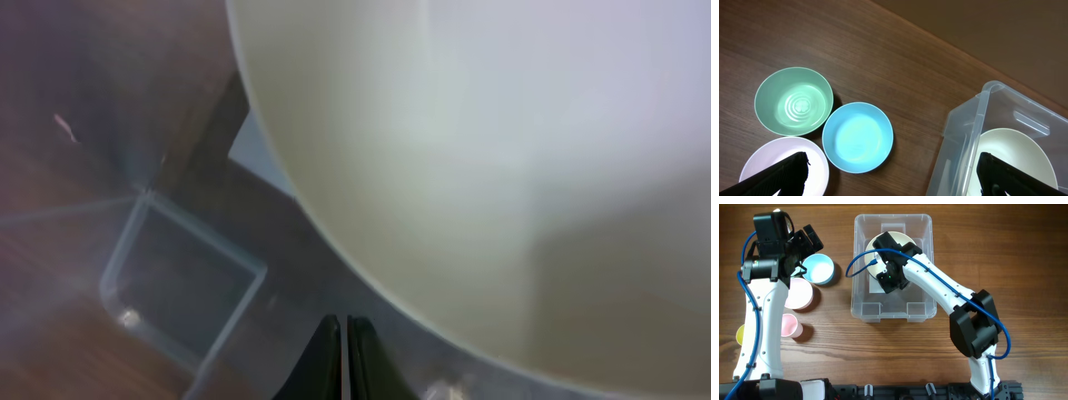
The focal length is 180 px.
fingertips to the bin at [975, 125] along approach axis (inches): 6
sideways alignment to the bin at [975, 125] (inches): 5 to the right
